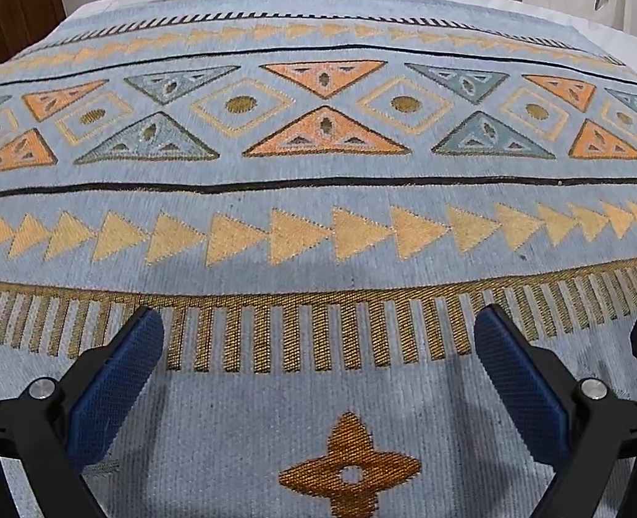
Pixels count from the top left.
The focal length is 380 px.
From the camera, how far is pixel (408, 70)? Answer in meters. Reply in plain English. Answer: From the lens, pixel (408, 70) is about 0.230 m away.
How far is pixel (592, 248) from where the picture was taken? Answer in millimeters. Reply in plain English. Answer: In camera coordinates, pixel (592, 248) has a depth of 159 mm.
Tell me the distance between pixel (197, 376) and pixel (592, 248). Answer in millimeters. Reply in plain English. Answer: Measured point to point, pixel (197, 376) and pixel (592, 248) are 190 mm apart.
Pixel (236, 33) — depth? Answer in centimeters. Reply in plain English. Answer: Measured from the camera, pixel (236, 33) is 25.2 cm away.
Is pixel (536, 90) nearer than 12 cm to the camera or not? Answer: No.
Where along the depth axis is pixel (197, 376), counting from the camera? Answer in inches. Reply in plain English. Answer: The distance from the camera to pixel (197, 376) is 4.9 in.
